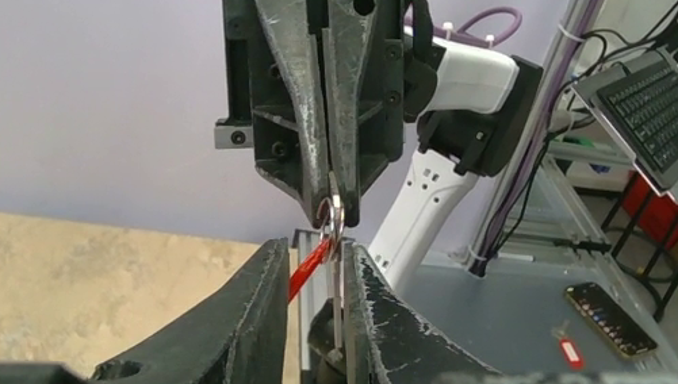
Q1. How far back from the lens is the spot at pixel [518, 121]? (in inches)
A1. Around 22.7 in.

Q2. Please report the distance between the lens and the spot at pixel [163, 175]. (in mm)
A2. Its depth is about 877 mm.

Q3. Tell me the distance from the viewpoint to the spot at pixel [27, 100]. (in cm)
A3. It's roughly 80.0 cm from the lens.

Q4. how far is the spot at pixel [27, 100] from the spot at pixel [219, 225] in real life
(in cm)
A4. Best guess: 32.9 cm.

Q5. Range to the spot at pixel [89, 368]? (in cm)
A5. Estimated at 68.9 cm.

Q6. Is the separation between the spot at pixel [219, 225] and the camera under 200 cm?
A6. Yes

